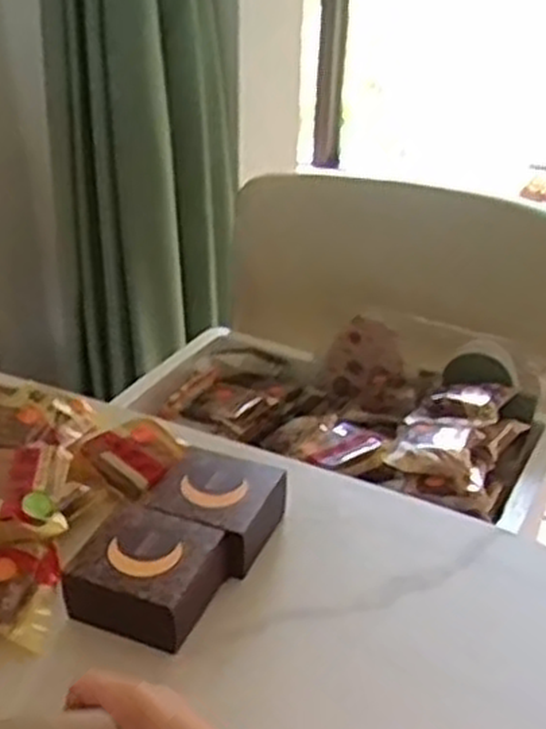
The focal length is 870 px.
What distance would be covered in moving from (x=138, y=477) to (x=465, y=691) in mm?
293

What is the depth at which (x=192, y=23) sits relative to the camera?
54.28 inches

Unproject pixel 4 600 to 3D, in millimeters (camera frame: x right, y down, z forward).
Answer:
(-183, 159, 568)

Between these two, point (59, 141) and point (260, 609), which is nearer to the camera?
point (260, 609)

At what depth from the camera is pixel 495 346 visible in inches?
38.51

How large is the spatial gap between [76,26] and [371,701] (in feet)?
3.855

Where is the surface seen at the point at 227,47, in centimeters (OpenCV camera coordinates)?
(-7.3, -47.4, 142.6)

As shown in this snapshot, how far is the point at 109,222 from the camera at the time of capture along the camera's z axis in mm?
1464

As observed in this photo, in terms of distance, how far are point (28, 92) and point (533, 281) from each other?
1.000m

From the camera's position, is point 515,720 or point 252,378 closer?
point 515,720

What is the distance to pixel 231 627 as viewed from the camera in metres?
0.589

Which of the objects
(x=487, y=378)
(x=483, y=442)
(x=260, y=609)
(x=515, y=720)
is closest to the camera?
(x=515, y=720)

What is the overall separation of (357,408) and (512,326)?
19.3 cm

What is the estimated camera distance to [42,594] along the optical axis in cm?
58.4

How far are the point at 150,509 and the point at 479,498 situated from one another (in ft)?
1.177

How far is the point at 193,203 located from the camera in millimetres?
1473

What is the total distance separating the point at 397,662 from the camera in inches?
23.06

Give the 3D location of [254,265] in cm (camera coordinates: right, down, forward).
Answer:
(-2.6, -12.2, 114.8)

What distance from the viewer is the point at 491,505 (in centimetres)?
86.0

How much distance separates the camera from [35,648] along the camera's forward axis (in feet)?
1.799

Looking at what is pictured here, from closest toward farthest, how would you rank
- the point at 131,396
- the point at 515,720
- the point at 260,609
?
1. the point at 515,720
2. the point at 260,609
3. the point at 131,396

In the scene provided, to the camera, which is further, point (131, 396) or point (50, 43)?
point (50, 43)

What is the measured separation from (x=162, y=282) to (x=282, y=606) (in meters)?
0.953
